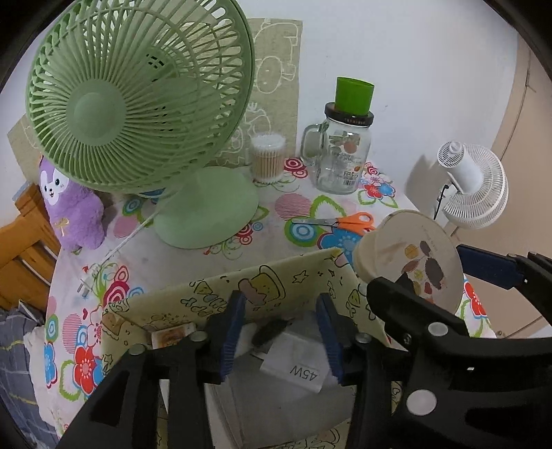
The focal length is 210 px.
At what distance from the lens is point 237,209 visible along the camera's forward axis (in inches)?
11.75

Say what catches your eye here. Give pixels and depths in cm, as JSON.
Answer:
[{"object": "box", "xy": [207, 301], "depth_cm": 14.5}, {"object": "white charger", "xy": [293, 366], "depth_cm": 15.6}]

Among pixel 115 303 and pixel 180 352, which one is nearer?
pixel 180 352

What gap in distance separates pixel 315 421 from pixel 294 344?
0.09 meters

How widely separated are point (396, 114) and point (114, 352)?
64.8 centimetres

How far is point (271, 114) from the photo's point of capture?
0.34 metres

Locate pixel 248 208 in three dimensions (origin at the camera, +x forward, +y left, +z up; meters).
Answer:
(0.307, 0.044, 0.049)

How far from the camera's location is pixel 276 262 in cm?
14.8

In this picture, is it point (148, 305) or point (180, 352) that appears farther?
point (148, 305)

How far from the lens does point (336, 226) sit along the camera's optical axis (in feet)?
0.98

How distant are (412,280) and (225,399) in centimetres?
18.1

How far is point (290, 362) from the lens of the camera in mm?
158

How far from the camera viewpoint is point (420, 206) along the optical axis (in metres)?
0.79

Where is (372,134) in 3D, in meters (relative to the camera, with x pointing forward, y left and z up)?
(0.436, -0.230, 0.262)

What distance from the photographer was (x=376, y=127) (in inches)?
16.60

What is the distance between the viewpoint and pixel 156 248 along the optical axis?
0.888ft

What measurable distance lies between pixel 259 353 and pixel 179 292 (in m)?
0.09

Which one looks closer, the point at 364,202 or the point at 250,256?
the point at 250,256
